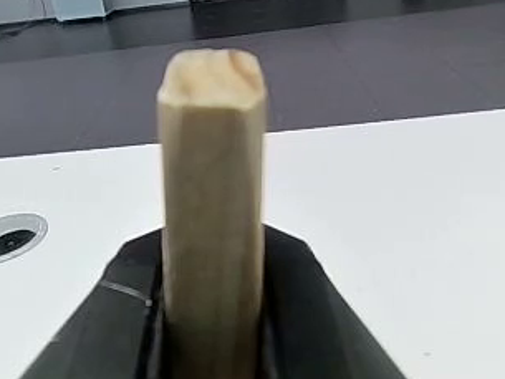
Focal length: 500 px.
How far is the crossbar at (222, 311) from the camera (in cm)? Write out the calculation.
Physical size: about 1.3 cm
Edge pixels: (164, 311), (260, 311)
Apparent size = 260 - 164 = 96 px
Distance = focal length * physical size / apparent size = 500 * 1.3 / 96 = 6.8 cm
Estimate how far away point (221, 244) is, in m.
0.065
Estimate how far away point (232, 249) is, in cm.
6.6
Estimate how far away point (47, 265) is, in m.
0.306
